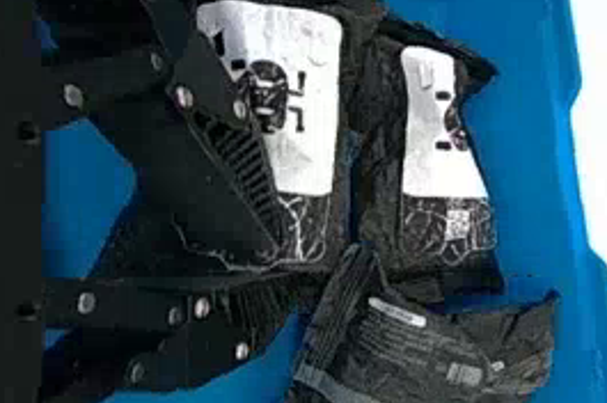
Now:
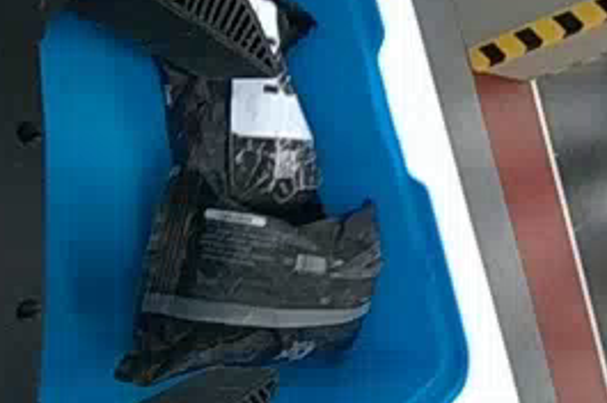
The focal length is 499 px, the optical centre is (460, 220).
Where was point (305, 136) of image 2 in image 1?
[479, 193]
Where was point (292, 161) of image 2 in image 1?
[463, 221]
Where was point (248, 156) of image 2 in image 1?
[418, 218]
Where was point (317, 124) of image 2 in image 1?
[494, 181]
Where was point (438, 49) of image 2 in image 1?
out of view
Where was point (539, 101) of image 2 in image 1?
out of view
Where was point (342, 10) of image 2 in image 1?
[536, 58]
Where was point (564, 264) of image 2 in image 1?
out of view
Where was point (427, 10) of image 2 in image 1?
out of view
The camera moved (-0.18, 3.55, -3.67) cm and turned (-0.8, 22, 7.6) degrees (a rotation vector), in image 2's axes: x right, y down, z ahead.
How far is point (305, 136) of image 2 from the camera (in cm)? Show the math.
In image 1: (479, 193)
Lens distortion: small
With the camera's turn undone = (479, 193) rotated by (0.8, -22, -7.6) degrees = (276, 195)
Disparity in y = 195 - 136 = 59 px
Pixels from centre = 195 - 220 = -25 px
Depth = (focal length · move down - pixels from centre · move ahead) / disparity = (499 · 3.55 - (-25) · (-3.67)) / 59 = (1771.45 - 91.75) / 59 = 1679.7 / 59 = 28.5 cm
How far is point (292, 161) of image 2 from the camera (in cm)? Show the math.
In image 1: (463, 221)
Lens distortion: small
With the camera's turn undone = (463, 221) rotated by (0.8, -22, -7.6) degrees = (262, 227)
Disparity in y = 227 - 161 = 66 px
Pixels from centre = 227 - 220 = 7 px
Depth = (focal length · move down - pixels from centre · move ahead) / disparity = (499 · 3.55 - 7 · (-3.67)) / 66 = (1771.45 - (-25.69)) / 66 = 1797.14 / 66 = 27.2 cm
